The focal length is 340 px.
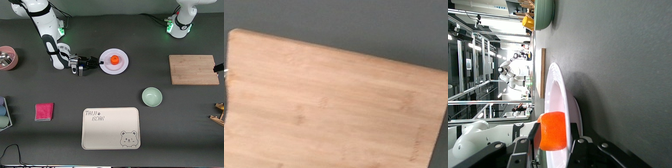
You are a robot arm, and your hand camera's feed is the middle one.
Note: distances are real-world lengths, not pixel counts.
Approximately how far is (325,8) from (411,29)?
12.5cm

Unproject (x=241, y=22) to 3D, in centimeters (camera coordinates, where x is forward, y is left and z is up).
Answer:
(49.7, 13.6, 8.9)

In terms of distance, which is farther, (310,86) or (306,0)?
(310,86)

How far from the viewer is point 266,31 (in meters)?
0.496

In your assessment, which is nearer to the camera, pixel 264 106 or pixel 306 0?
pixel 306 0

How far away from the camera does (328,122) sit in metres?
0.523

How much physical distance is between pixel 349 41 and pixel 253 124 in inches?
7.93

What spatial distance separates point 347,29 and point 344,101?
109 millimetres

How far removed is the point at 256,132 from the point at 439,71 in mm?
299

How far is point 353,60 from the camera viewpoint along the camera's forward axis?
1.582ft

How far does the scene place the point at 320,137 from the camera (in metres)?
0.534

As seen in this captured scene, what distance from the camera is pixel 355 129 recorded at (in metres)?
0.521

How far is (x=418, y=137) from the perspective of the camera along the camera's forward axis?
51.3 centimetres

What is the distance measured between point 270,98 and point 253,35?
0.099 meters

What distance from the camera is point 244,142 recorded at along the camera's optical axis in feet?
1.825

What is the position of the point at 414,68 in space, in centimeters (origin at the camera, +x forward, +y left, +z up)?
(47.8, -11.4, 2.3)

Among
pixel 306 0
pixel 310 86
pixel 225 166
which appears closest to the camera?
pixel 306 0

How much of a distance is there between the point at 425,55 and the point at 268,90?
23.9cm

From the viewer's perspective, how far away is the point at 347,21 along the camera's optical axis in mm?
476

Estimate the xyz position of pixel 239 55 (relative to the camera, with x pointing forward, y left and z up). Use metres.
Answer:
(0.501, 0.140, 0.043)

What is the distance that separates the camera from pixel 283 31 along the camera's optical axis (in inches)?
19.41

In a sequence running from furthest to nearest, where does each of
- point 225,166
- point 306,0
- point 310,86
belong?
1. point 225,166
2. point 310,86
3. point 306,0
